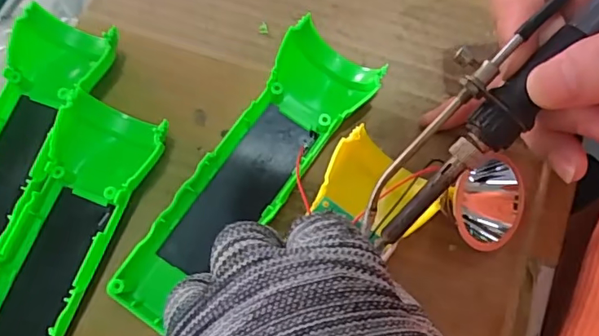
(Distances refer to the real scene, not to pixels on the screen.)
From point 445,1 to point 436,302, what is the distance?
170 millimetres

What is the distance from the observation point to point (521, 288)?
24.2 centimetres

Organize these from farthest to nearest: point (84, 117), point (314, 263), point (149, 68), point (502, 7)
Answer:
point (149, 68) → point (84, 117) → point (502, 7) → point (314, 263)

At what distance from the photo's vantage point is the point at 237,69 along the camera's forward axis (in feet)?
0.922

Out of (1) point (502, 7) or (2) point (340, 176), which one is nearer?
(1) point (502, 7)

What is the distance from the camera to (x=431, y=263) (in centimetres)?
24.5

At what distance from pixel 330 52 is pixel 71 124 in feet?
0.443

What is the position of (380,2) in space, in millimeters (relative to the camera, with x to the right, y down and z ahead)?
(47, -96, 294)

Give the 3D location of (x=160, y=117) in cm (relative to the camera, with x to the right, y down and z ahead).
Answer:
(-7.5, -2.7, 27.6)

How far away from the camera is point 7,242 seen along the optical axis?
233 millimetres

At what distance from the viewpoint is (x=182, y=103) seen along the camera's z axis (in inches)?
10.85

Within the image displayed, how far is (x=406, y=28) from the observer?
0.941ft

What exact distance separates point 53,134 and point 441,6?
0.218 m

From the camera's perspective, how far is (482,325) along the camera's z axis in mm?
234

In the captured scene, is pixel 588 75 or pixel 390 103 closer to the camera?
pixel 588 75

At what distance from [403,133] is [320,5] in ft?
0.297

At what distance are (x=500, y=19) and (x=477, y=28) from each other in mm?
85

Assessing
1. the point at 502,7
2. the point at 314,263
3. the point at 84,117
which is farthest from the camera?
the point at 84,117

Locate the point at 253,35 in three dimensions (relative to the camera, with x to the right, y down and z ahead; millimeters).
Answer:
(-26, -75, 288)

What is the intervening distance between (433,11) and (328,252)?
202 millimetres

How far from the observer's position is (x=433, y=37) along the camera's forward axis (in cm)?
28.5

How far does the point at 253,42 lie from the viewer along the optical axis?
287mm
